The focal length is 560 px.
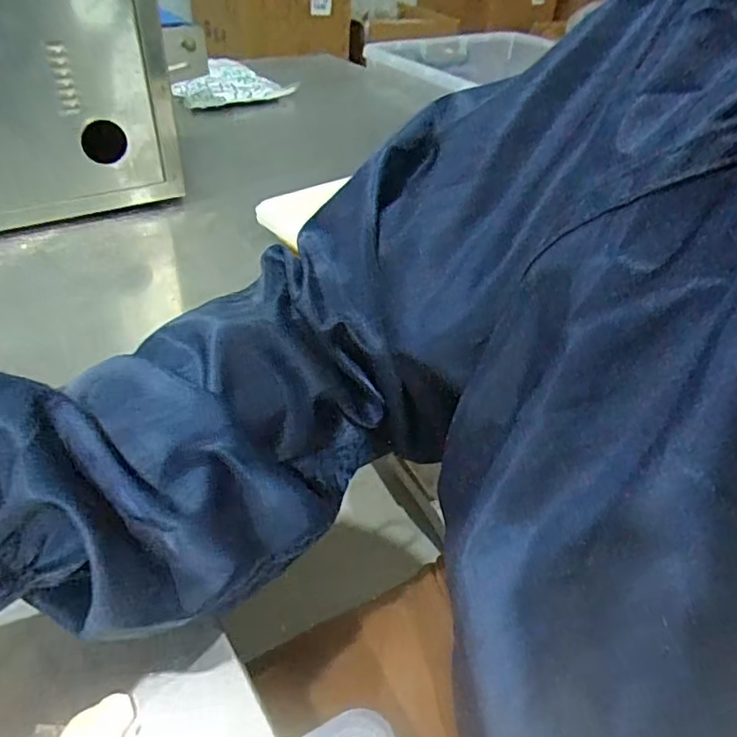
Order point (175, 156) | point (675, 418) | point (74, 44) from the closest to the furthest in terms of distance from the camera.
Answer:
point (675, 418) → point (74, 44) → point (175, 156)

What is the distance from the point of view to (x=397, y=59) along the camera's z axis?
1.17 m

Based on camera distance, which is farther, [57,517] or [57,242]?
[57,242]

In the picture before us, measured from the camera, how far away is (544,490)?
19.5 cm

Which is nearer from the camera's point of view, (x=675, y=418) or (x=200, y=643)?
(x=675, y=418)

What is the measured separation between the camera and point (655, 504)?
0.548 feet

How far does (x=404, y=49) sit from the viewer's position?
1.22 meters

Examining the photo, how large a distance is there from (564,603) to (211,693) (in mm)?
180

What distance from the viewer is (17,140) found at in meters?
0.57

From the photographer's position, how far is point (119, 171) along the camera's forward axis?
0.64 meters

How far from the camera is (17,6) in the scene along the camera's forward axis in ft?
1.68

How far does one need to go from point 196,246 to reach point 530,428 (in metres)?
0.53

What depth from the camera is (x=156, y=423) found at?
245mm

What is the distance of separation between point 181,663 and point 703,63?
325mm

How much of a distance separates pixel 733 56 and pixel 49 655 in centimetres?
36.3

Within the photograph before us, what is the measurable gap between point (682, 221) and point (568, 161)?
56 millimetres

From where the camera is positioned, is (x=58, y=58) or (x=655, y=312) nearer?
(x=655, y=312)

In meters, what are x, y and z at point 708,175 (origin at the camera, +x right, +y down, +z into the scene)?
(0.096, -0.054, 0.159)

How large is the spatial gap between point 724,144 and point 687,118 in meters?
0.01

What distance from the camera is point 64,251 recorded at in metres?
0.60

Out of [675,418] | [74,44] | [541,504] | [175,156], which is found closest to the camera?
[675,418]

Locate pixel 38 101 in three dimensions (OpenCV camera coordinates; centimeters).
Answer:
(-33.1, -26.8, 56.5)

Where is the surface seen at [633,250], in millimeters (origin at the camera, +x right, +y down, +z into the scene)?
(79, -35, 169)
